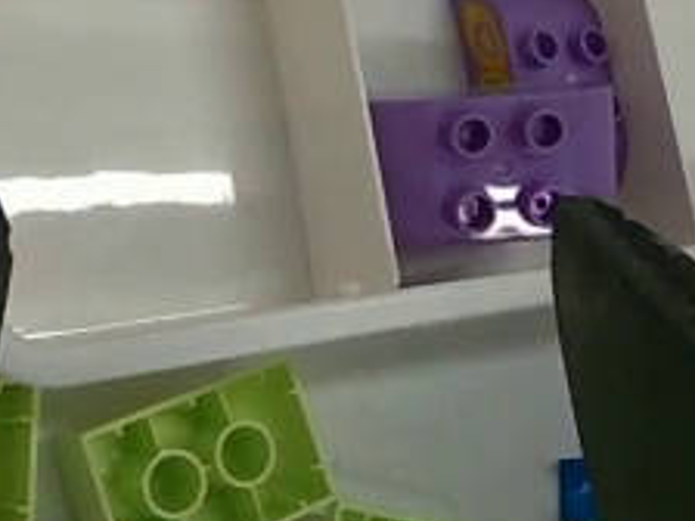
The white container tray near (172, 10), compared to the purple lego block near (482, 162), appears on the left side in the image.
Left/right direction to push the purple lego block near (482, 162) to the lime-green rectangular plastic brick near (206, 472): left.
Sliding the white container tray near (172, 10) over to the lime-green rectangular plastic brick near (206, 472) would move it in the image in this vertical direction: down.
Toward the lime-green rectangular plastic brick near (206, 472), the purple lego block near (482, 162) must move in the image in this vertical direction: down.
